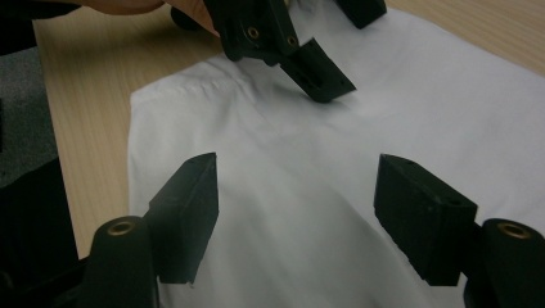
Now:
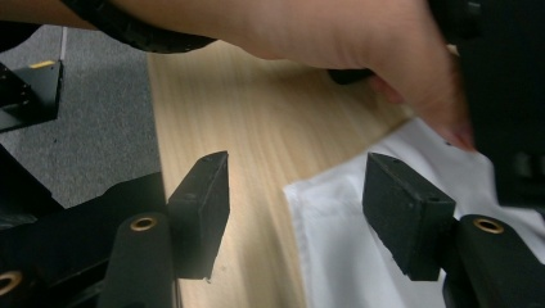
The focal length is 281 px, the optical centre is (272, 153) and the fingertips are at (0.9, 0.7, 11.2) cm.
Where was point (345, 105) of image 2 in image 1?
[191, 47]
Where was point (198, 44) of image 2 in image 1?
[63, 10]
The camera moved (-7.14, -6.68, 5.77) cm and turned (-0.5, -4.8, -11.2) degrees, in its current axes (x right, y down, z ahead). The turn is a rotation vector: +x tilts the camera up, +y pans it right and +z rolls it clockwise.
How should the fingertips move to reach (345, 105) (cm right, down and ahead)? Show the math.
In image 1: (191, 47)
Lens distortion: small
With the camera's turn undone = (191, 47) rotated by (0.5, 4.8, 11.2) degrees = (237, 35)
Shift in x = 237 - 345 = -108 px
Pixels from centre = 237 - 272 = -35 px
Depth = (focal length · move right - pixels from centre · move ahead) / shift = (281 · (-7.14) - (-35) · 5.77) / (-108) = (-2006.34 - (-201.95)) / (-108) = -1804.39 / (-108) = 16.7 cm
Right of the camera = (x - centre x) · depth / focal length = (345 - 272) · 16.7 / 281 = 4.3 cm
Down from the camera = (y - centre y) · depth / focal length = (105 - 153) · 16.7 / 281 = -2.9 cm
From the fingertips = (right, down, depth) - fingertips = (4.3, -2.9, 16.7) - (0.9, 0.7, 11.2) = (3.4, -3.6, 5.5) cm
If I closed now, would that point be between the fingertips? no
